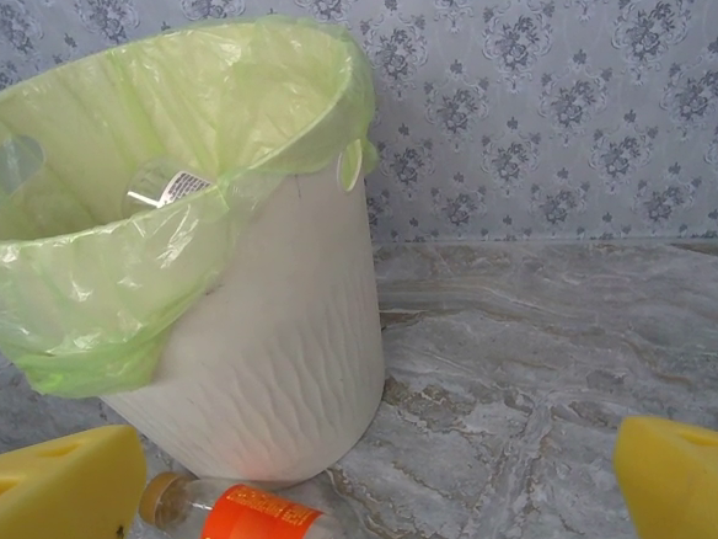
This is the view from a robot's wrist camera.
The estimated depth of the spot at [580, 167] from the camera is 52.2 cm.
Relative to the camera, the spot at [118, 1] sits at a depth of 47.8 cm.
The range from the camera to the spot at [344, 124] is 24.9 cm.
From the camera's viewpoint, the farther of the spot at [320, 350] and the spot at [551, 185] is the spot at [551, 185].
